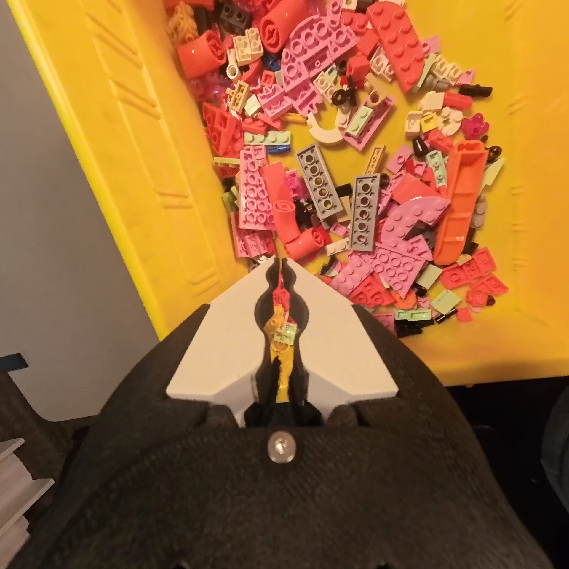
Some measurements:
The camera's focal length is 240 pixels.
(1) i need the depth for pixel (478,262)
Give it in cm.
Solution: 16.3
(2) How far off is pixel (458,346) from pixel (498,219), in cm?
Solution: 8.8
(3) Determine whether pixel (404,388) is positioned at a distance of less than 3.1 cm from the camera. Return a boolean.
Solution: False
